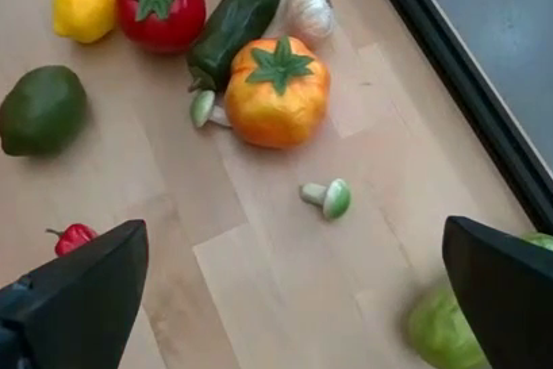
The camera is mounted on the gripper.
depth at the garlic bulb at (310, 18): 34.6 centimeters
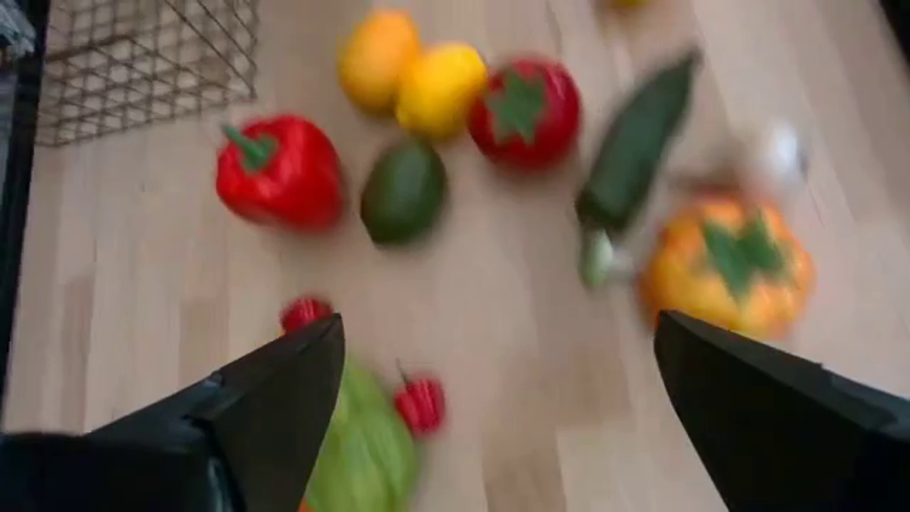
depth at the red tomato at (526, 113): 26.9 centimeters
